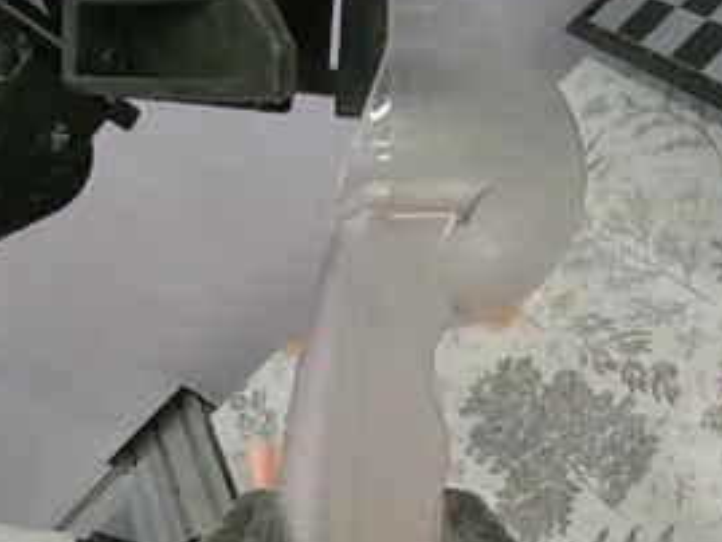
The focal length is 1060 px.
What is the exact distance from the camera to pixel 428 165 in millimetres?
180

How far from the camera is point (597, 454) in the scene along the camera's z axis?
22.83 inches

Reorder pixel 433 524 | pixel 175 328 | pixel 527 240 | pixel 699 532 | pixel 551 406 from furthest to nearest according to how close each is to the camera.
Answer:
pixel 175 328, pixel 551 406, pixel 699 532, pixel 527 240, pixel 433 524

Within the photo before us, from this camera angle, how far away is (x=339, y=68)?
33.2 centimetres

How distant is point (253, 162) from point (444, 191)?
2.157 feet

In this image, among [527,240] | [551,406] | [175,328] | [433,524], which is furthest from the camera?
[175,328]

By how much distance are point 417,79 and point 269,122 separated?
2.087 ft

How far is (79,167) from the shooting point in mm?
397

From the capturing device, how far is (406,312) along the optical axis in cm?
15.8

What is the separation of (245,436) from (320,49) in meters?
0.51

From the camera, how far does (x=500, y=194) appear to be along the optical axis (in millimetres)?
184

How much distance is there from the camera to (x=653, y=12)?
76.8 centimetres

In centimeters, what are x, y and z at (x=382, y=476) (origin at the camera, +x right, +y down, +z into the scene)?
(0.3, 2.7, 13.7)

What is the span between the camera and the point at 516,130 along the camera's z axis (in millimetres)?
191

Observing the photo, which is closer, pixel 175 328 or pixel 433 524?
pixel 433 524

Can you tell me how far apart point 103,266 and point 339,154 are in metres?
0.20

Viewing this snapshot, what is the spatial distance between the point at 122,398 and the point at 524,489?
40.8 centimetres

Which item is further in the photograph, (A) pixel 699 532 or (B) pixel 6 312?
(B) pixel 6 312

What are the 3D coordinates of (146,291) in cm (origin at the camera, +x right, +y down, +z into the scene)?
(-17.0, 1.7, 84.3)

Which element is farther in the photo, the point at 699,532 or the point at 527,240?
the point at 699,532

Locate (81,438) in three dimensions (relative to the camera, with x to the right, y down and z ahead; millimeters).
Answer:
(-236, 142, 885)

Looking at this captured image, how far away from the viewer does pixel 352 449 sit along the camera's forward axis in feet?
0.45

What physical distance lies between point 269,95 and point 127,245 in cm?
60.2
